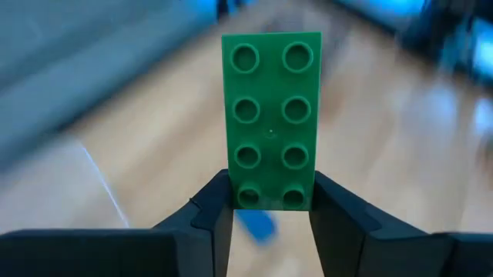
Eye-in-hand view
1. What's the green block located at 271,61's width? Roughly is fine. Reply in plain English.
The breadth of the green block located at 271,61 is about 1 in.
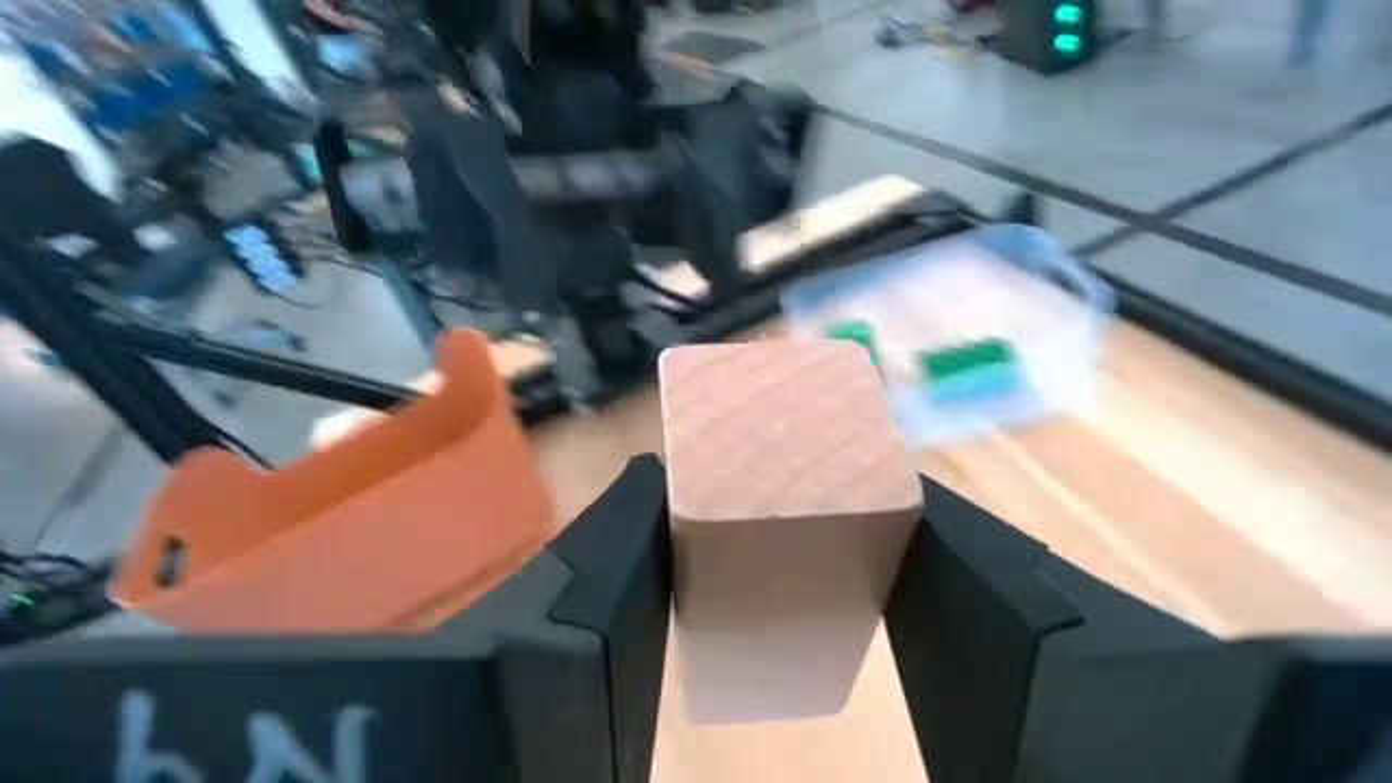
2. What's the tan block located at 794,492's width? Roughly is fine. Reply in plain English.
The breadth of the tan block located at 794,492 is about 1 in.
